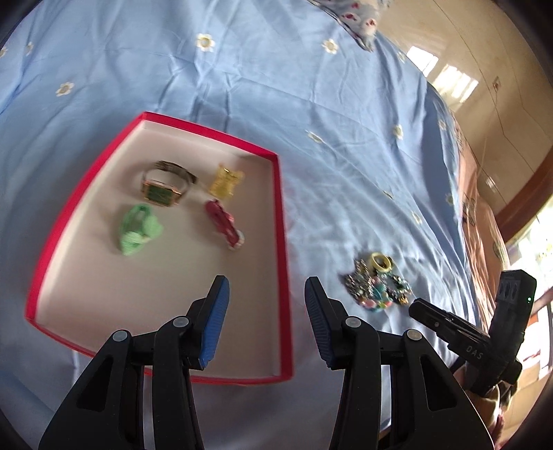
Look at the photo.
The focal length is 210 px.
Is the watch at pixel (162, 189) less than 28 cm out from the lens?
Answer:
Yes.
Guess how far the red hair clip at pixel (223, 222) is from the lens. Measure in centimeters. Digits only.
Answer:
21.0
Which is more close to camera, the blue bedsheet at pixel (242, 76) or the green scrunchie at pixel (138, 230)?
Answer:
green scrunchie
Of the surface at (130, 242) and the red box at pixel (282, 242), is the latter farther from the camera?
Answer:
Yes.
